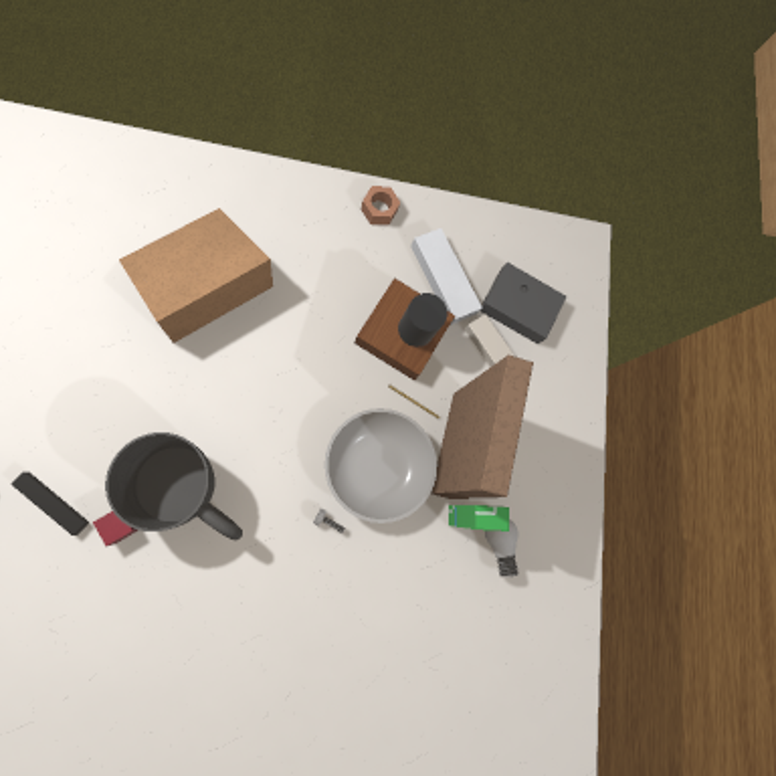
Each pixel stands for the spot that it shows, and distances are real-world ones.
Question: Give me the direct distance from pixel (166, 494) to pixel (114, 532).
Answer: 47 millimetres

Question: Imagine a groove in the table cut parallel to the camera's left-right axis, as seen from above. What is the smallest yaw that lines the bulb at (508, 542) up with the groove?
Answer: 82 degrees

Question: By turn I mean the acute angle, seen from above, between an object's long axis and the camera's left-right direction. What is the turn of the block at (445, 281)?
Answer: 64 degrees

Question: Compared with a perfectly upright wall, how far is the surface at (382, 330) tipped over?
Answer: 90 degrees

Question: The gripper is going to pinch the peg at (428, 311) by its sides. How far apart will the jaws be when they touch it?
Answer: 33 millimetres

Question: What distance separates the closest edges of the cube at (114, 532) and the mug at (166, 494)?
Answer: 8 millimetres

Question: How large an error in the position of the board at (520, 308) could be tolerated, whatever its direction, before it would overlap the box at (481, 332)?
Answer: 6 millimetres

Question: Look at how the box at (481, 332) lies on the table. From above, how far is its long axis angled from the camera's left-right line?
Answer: 56 degrees

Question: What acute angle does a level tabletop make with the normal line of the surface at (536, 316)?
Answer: 89 degrees

